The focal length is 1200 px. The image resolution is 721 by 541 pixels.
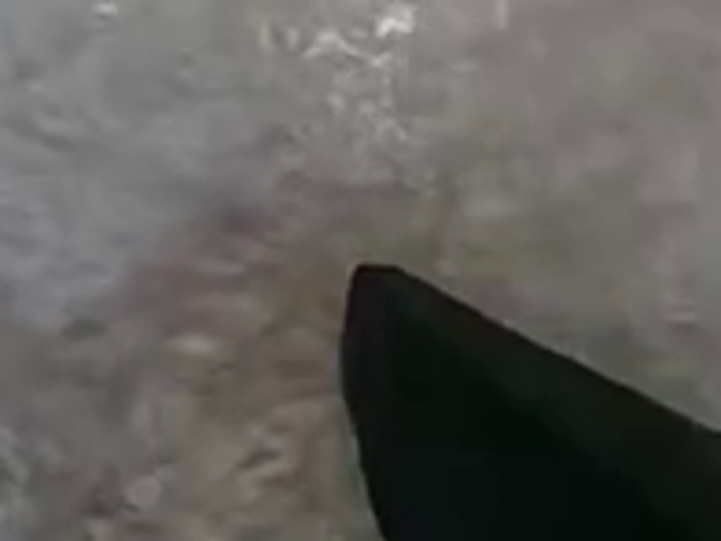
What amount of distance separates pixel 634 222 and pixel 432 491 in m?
0.03

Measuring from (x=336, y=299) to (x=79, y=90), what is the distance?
33mm

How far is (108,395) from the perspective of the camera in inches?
4.51

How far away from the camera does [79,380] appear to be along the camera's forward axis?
115 mm

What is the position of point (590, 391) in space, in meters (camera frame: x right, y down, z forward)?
(0.015, 0.008, 0.088)

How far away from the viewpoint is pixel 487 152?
11.3cm

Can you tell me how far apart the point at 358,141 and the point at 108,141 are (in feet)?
0.08

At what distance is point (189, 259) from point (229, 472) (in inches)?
0.79

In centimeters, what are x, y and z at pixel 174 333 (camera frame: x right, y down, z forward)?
(-1.8, 0.6, 11.5)

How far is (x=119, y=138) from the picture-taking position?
0.12 m

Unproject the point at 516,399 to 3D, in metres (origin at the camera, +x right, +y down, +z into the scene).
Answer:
(0.009, 0.008, 0.085)

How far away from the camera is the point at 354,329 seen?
0.360 feet

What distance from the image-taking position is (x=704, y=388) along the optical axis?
0.363 ft

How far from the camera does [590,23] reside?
11.3 cm

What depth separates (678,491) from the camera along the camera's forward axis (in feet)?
0.24

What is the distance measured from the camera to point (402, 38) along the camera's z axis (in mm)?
115

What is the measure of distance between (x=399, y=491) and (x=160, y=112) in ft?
0.14
